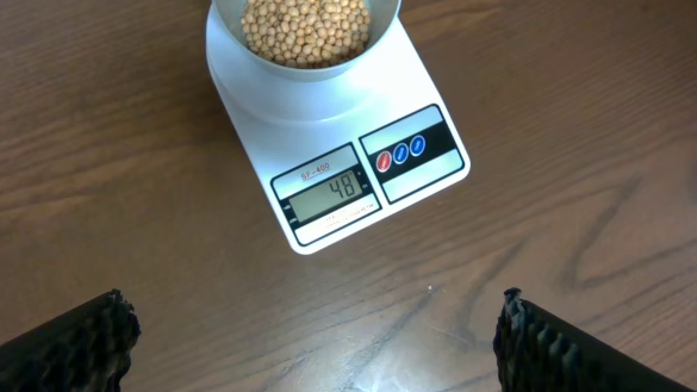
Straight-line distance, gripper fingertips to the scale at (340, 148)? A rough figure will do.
My estimate: 20 cm.
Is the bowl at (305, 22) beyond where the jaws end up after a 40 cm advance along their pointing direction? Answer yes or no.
No.
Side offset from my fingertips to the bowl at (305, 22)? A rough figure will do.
Close to 1 cm to the left.
